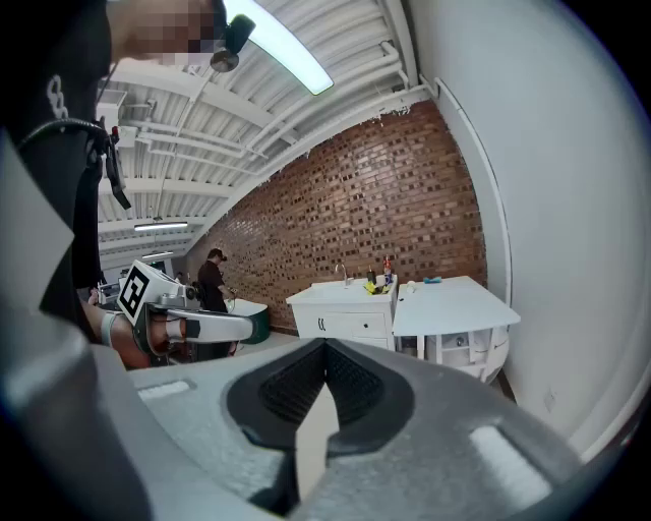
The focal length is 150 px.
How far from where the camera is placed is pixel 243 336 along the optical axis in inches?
5.99

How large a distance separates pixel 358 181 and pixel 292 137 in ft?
3.745

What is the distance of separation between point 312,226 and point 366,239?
68.2 cm

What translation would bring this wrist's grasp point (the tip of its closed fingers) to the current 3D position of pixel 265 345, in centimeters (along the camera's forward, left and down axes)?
(199.1, 92.5, 123.7)

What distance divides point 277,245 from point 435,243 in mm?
1975

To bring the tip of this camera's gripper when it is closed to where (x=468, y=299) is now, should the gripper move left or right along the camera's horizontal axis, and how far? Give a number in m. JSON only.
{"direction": "right", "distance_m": 0.830}

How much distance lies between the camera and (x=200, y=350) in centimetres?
15.2

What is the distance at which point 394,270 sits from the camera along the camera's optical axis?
1440mm

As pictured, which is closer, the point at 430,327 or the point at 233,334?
the point at 233,334

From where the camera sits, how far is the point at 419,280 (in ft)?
4.358

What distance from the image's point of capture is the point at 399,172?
1264 millimetres

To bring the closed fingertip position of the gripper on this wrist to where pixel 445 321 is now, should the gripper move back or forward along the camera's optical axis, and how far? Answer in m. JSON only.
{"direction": "forward", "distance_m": 0.485}

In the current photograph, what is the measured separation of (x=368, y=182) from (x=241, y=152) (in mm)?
1655

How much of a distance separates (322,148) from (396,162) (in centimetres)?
89.3

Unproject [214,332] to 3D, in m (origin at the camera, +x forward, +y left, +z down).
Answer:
(0.137, 0.123, 0.078)

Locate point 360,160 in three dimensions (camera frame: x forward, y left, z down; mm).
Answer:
(1422, -355, -1063)

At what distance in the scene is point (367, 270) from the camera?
62.16 inches

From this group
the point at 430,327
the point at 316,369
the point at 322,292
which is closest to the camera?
the point at 316,369

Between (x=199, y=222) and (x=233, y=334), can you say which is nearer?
(x=233, y=334)

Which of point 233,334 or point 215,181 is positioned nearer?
point 233,334

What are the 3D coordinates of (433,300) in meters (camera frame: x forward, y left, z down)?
(0.830, -0.667, 0.245)

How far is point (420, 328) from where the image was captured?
1.978ft

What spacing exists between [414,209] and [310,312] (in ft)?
4.510

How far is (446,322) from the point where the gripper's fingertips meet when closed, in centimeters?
77.1

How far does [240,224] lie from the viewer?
2.617m

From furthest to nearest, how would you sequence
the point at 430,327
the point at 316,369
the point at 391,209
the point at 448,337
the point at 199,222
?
the point at 199,222 > the point at 391,209 > the point at 448,337 > the point at 430,327 > the point at 316,369

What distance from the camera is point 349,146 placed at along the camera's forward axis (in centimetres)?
144.9
